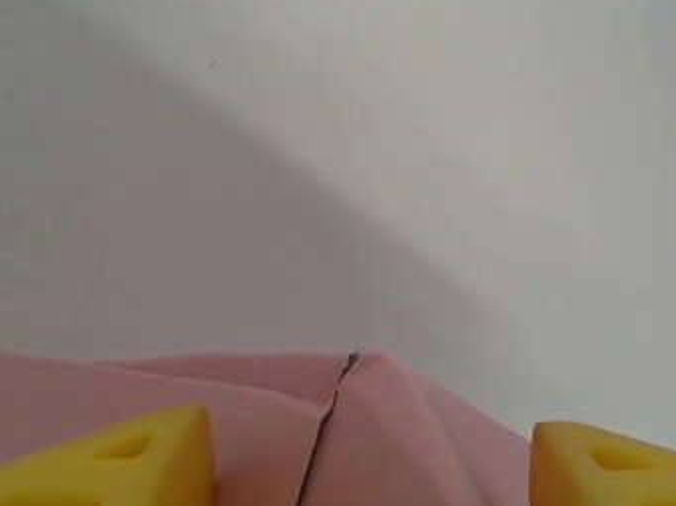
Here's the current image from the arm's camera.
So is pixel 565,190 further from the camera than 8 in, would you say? Yes.
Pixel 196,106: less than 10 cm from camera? No.
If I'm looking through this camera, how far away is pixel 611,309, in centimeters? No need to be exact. 39 cm.
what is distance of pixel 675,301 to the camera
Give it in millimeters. 454 mm.
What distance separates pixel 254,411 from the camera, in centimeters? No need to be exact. 13 cm.
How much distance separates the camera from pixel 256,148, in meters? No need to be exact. 0.21 m.
